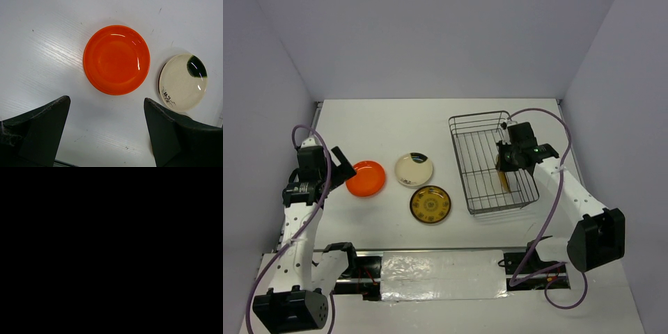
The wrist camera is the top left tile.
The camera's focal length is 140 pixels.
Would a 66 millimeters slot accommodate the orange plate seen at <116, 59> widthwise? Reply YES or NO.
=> NO
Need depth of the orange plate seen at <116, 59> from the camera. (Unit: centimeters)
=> 31.1 centimeters
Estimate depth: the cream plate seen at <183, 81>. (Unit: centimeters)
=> 36.7 centimeters
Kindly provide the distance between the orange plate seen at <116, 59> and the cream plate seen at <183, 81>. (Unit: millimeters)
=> 195 millimeters
